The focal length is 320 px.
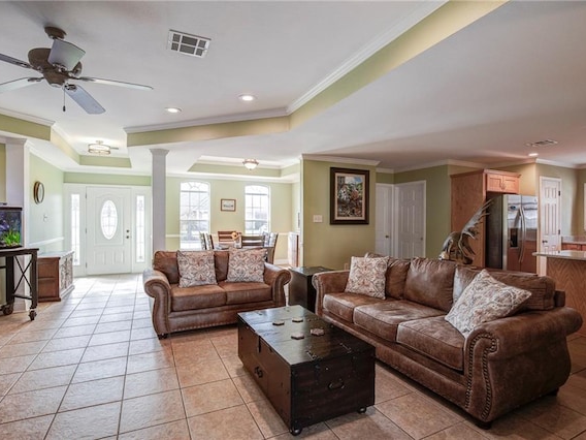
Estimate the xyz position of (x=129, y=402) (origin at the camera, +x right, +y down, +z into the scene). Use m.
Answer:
(-1.20, 1.33, 2.34)

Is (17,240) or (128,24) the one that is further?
(17,240)

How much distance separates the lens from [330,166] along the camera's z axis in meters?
6.00

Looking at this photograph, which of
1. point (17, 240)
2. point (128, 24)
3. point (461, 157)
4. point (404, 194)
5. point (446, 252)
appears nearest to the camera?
point (128, 24)

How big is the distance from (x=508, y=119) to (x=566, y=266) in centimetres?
189

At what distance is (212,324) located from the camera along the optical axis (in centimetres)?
377

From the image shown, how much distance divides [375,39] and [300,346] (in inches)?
90.4

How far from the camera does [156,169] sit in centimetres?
511

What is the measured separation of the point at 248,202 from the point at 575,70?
724 cm

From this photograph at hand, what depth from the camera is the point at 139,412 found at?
2.22 meters

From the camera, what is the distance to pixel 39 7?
205cm

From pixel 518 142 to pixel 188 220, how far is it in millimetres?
7030

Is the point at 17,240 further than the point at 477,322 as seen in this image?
Yes

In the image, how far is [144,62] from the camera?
2.76 meters

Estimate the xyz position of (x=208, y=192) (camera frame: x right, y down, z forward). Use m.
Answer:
(-2.19, -0.71, 8.34)

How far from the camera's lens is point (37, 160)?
5.43 metres

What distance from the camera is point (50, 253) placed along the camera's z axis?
5544 millimetres

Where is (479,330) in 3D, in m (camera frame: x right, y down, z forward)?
(1.19, 0.70, 2.04)

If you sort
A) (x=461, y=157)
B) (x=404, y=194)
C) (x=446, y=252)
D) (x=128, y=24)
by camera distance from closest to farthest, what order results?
(x=128, y=24), (x=446, y=252), (x=461, y=157), (x=404, y=194)

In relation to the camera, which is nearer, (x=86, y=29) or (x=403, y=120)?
(x=86, y=29)

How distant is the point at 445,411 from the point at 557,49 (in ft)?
8.36

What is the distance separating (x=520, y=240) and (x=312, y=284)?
401 cm

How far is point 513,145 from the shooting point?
4930mm
